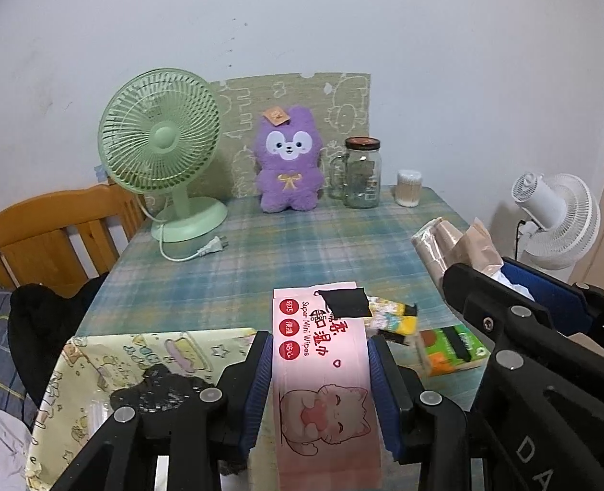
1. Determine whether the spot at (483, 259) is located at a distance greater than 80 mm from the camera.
yes
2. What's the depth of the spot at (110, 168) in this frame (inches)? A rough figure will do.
16 in
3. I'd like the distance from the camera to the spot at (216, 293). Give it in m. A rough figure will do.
0.41 m
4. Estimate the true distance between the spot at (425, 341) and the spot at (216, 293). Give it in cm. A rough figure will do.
29 cm
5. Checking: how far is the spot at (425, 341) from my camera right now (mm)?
286 mm
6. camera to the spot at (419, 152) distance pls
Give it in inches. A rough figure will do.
26 in
